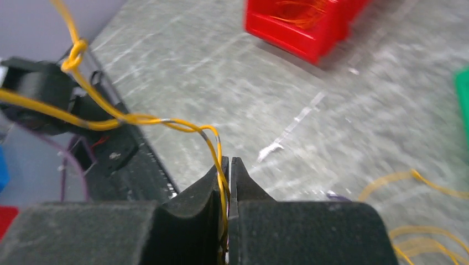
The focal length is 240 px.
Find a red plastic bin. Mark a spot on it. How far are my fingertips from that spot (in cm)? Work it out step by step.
Where the fingertips would meet: pixel (229, 161), depth ≈ 14.9 cm
Red plastic bin: pixel (309, 42), depth ≈ 26.1 cm
Ahead = object depth − fingertip depth = 26.1 − 14.9 = 11.2 cm
Right of the fingertips ≈ 8.4 cm
Down from the fingertips ≈ -11.6 cm
Distance = √(ahead² + right² + down²) = √(11.2² + 8.4² + (-11.6)²) = 18.2 cm
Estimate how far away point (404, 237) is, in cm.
20.9
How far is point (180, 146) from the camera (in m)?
0.34
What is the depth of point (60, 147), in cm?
45.6
